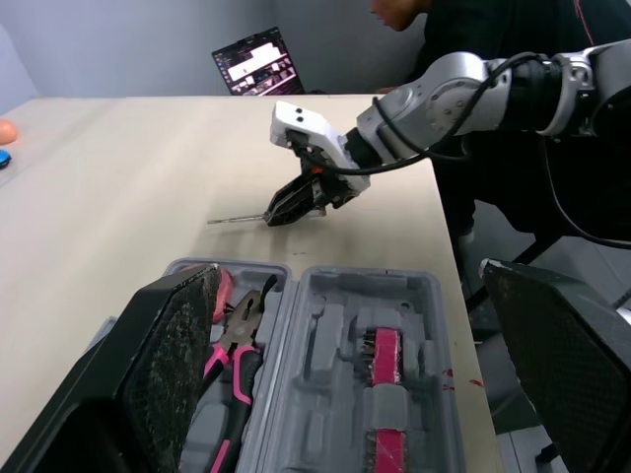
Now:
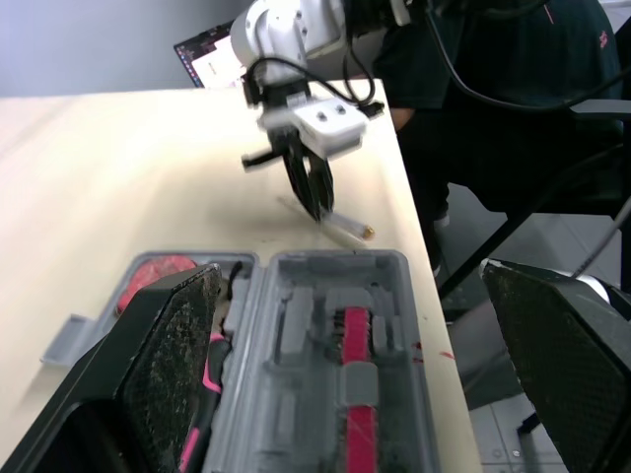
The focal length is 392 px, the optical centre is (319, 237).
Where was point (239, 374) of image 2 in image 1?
[269, 388]
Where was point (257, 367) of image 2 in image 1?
[287, 382]
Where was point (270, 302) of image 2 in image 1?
[301, 316]
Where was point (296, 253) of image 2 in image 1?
[328, 269]
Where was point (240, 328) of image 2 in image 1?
[271, 341]
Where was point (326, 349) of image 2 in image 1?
[356, 369]
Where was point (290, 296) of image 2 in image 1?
[321, 312]
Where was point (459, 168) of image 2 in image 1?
[489, 187]
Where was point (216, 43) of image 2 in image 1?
[252, 52]
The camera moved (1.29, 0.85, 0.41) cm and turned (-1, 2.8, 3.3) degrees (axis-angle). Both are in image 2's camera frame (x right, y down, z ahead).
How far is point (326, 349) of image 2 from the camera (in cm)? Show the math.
In image 1: (356, 369)
Lens distortion: small
Without the rotation = (356, 369) rotated by (1, -2.8, -3.3) degrees = (344, 359)
Disparity in x = 344 - 326 = 18 px
Pixels from centre = 344 - 319 = 25 px
Depth = (focal length * move right - pixels from centre * move ahead) / disparity = (392 * 1.29 - 25 * 0.41) / 18 = (505.68 - 10.25) / 18 = 495.43 / 18 = 27.5 cm
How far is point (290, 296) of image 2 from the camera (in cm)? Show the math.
In image 1: (321, 312)
Lens distortion: small
Without the rotation = (321, 312) rotated by (1, -2.8, -3.3) degrees = (306, 305)
Disparity in x = 306 - 290 = 16 px
Pixels from centre = 306 - 319 = -13 px
Depth = (focal length * move right - pixels from centre * move ahead) / disparity = (392 * 1.29 - (-13) * 0.41) / 16 = (505.68 - (-5.33)) / 16 = 511.01 / 16 = 31.9 cm
